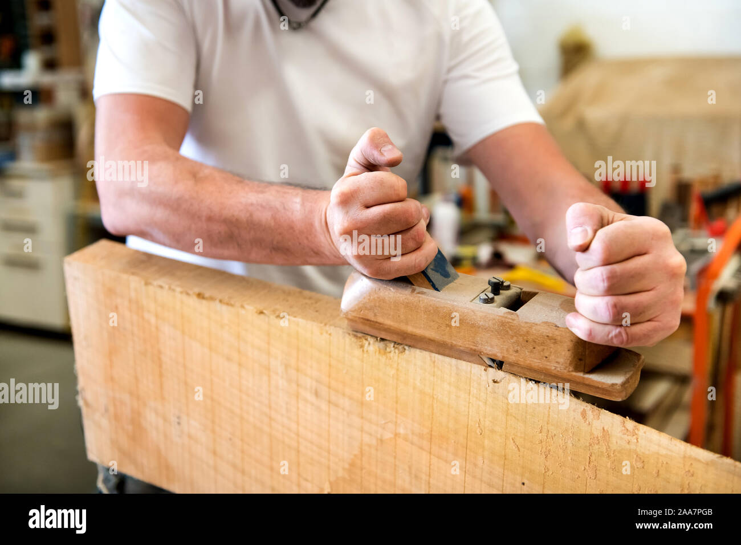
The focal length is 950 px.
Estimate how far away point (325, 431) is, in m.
0.742
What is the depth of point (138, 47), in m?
0.902
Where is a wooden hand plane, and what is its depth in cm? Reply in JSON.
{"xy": [488, 327], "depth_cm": 67.5}
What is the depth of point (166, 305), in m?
0.779
